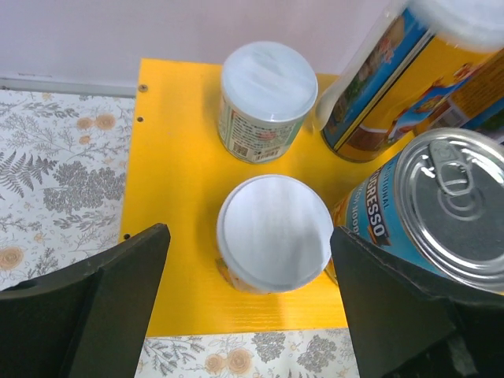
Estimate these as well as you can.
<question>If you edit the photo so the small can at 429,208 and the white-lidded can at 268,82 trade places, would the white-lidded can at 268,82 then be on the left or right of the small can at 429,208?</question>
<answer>Right</answer>
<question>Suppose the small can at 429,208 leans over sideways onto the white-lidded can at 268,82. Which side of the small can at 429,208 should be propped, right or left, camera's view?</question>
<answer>Left</answer>
